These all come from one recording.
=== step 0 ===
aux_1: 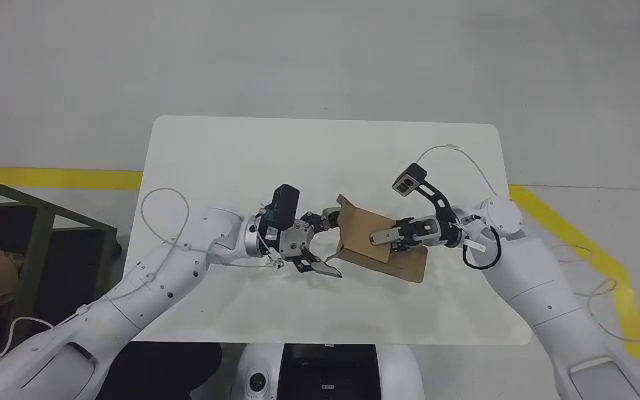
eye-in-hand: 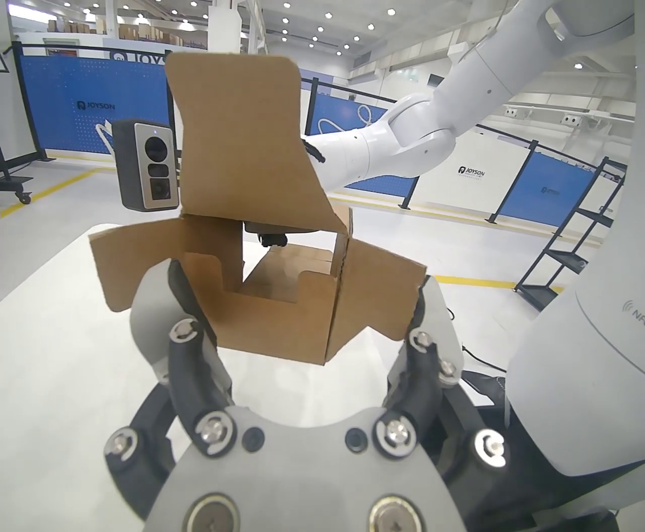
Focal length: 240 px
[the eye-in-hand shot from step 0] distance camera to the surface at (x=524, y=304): 1.8 meters.
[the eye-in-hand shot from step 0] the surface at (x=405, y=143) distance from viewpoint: 0.4 meters.
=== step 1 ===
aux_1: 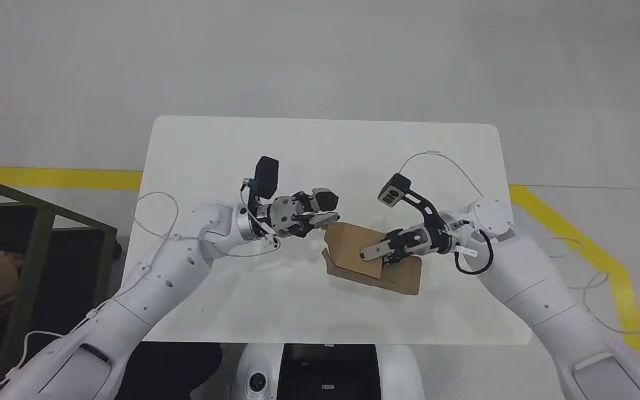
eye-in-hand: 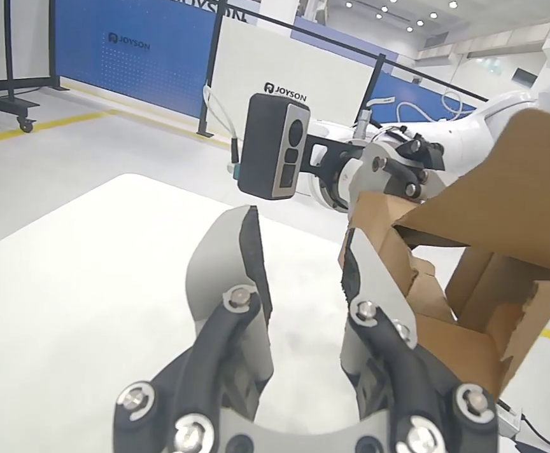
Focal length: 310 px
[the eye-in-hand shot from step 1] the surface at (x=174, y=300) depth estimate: 0.4 meters.
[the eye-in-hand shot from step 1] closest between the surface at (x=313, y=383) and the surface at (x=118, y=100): The surface at (x=313, y=383).
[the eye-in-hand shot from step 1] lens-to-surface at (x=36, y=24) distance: 2.8 meters.
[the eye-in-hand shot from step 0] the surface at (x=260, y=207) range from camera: 0.1 meters.
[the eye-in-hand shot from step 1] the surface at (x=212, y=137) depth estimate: 3.2 meters.
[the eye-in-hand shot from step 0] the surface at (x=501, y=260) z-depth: 2.4 meters.
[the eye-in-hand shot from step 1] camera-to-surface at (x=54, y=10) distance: 2.8 meters.
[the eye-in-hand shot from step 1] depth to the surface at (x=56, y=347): 0.3 meters.
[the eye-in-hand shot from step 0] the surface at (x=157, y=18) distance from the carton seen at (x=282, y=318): 6.2 meters.
